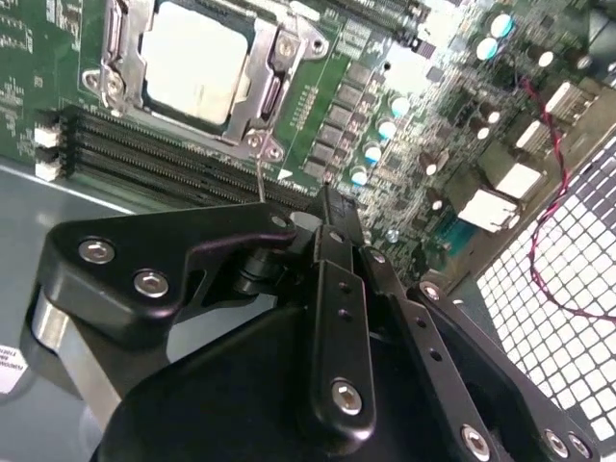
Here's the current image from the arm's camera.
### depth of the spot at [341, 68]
The spot at [341, 68] is at a depth of 175 millimetres.

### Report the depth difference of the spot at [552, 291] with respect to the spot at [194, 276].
Behind the spot at [194, 276], at a greater camera distance, sits the spot at [552, 291], by 57 millimetres.

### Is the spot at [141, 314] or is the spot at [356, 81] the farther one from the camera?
In this photo, of the spot at [141, 314] and the spot at [356, 81], the more distant one is the spot at [356, 81].

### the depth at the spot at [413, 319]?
The distance from the camera to the spot at [413, 319] comes out to 94 millimetres.

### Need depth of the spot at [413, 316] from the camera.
From the lens, the spot at [413, 316] is about 95 millimetres away.

